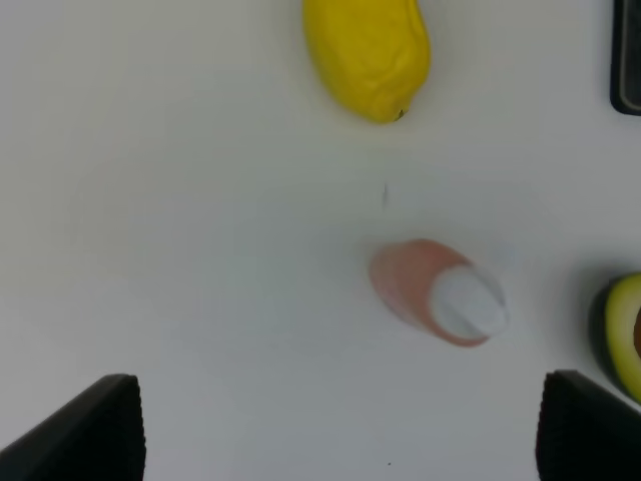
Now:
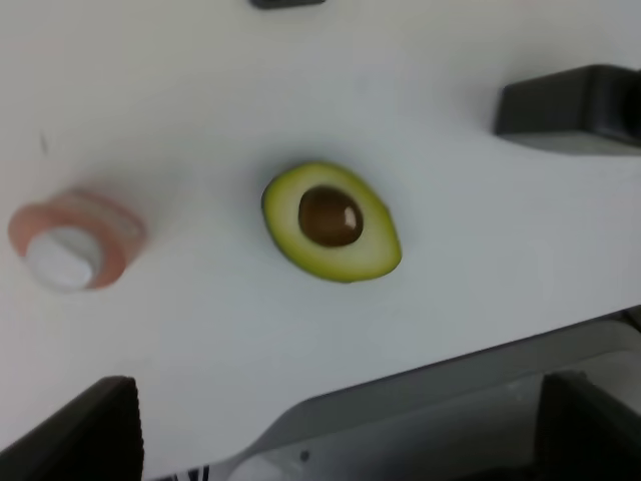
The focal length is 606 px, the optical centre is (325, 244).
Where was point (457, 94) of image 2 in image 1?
out of view
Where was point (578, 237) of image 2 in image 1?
out of view
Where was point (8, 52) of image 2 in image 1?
[405, 128]
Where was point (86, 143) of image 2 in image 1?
[448, 220]
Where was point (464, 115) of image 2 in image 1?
out of view
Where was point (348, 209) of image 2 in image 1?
out of view
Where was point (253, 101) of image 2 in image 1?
[609, 213]
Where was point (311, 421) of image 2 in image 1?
out of view
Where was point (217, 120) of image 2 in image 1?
[571, 224]
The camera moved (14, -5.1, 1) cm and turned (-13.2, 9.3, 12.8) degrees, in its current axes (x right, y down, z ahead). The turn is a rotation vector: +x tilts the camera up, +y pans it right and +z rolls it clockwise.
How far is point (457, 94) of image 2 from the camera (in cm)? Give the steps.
In image 1: out of view, so can't triangulate
Estimated depth ≈ 39.1 cm
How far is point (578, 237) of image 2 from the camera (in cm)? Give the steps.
In image 1: out of view, so can't triangulate
Estimated depth ≈ 42.7 cm
